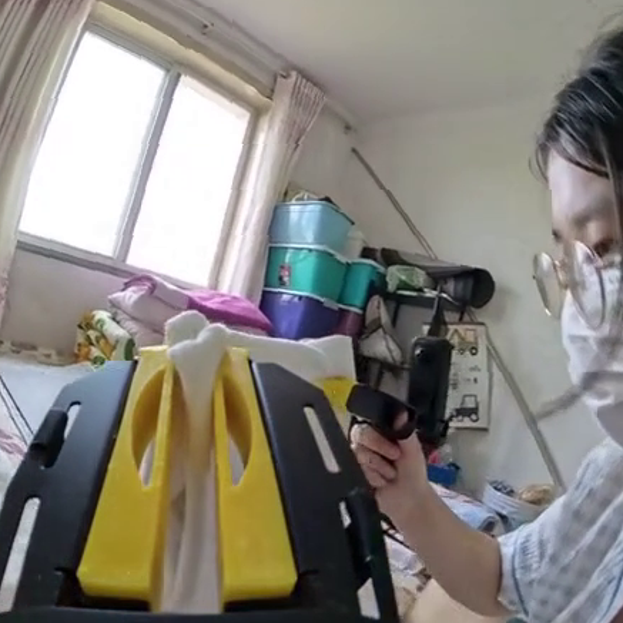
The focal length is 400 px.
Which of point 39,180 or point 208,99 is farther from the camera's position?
point 208,99

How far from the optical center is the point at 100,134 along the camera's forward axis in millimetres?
2155

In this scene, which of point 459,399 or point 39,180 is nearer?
point 39,180

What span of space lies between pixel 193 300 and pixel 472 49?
2.348 m

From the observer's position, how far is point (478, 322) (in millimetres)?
2720

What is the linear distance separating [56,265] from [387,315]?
7.064 ft

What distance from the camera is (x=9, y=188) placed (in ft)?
5.038

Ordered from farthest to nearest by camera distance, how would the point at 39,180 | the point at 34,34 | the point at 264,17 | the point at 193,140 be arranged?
the point at 193,140 > the point at 264,17 > the point at 39,180 > the point at 34,34

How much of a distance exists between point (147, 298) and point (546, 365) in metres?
2.429

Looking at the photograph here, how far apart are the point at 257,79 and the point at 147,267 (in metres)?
1.637

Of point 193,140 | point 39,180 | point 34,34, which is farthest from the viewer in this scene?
point 193,140

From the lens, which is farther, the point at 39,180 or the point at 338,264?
the point at 338,264

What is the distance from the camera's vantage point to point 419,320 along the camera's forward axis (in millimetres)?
2889

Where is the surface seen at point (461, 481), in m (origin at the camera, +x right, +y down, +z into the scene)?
(1.062, 1.093, 2.539)

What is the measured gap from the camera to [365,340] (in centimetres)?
278.8

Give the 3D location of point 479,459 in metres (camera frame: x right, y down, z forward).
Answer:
(1.168, 0.941, 2.527)

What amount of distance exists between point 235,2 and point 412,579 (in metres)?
3.029

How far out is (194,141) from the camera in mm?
2697

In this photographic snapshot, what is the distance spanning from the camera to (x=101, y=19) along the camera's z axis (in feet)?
6.170

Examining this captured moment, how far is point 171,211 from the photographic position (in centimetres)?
266.2

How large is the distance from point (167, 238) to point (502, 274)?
7.692 feet

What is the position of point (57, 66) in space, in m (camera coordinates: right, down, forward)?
(-1.239, -1.361, 1.612)

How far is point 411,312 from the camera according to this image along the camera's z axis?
296.0 centimetres
